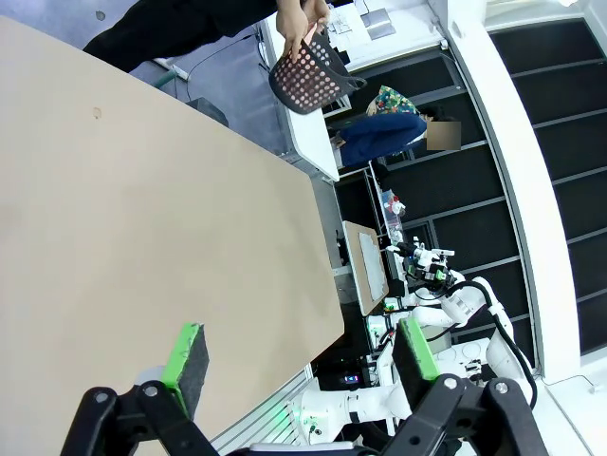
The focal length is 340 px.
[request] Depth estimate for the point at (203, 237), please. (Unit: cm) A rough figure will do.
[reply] Estimated at 59 cm.
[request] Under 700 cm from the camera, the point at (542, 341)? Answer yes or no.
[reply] Yes.
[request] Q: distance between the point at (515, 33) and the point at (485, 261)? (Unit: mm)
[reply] It's about 3485 mm.
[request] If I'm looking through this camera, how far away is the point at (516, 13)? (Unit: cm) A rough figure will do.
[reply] About 373 cm.
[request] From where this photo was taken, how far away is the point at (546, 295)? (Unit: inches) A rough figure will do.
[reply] 146 in, roughly.
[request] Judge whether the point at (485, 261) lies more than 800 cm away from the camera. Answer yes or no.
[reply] No.
